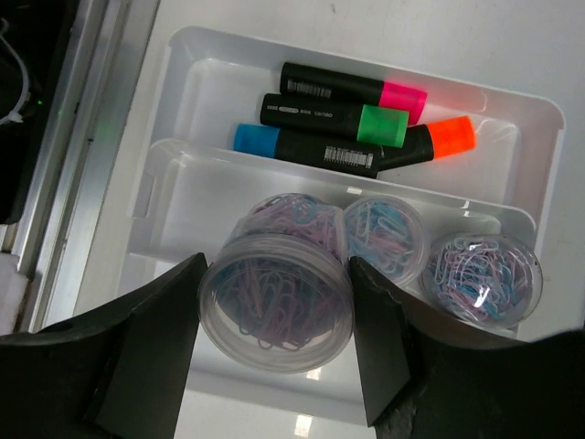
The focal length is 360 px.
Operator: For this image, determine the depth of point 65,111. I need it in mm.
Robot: 279
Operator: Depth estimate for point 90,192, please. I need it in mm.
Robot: 286
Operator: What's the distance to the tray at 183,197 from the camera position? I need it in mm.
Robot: 272
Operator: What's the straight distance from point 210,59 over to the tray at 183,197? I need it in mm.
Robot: 108
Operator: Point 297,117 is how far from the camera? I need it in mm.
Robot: 258
